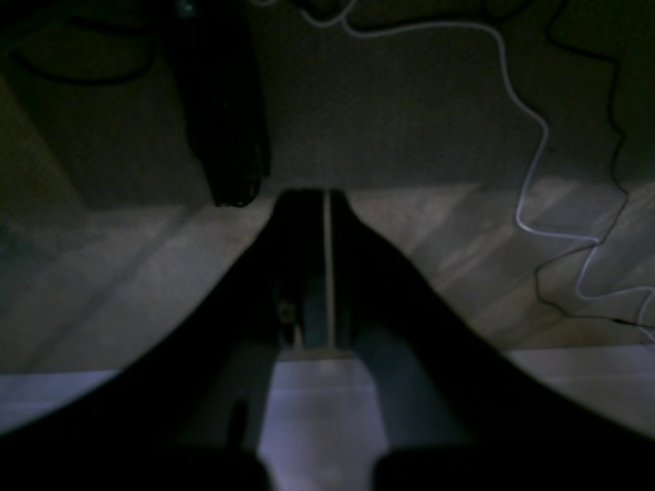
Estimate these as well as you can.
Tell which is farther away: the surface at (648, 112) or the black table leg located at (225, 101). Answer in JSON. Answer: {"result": "surface at (648, 112)"}
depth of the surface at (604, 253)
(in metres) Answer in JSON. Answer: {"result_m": 0.845}
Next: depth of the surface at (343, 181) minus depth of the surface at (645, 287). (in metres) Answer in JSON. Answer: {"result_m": -0.265}
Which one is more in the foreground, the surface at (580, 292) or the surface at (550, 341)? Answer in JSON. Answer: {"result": "surface at (580, 292)"}
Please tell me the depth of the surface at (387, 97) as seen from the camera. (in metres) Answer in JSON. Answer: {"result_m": 0.576}
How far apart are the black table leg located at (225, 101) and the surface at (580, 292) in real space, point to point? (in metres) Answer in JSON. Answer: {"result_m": 0.939}
